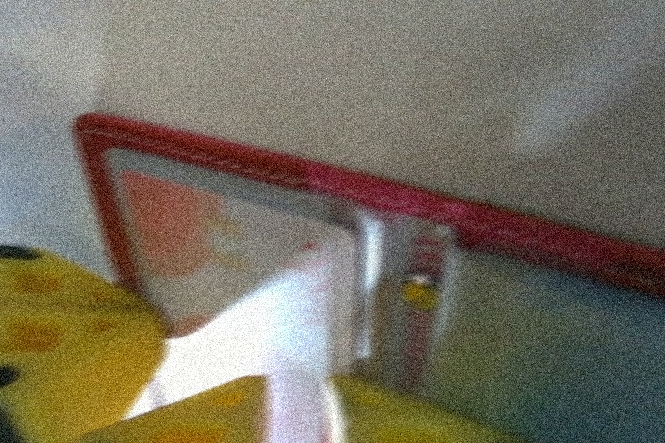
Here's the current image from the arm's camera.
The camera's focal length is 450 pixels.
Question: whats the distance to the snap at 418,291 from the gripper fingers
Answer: 0.039 meters

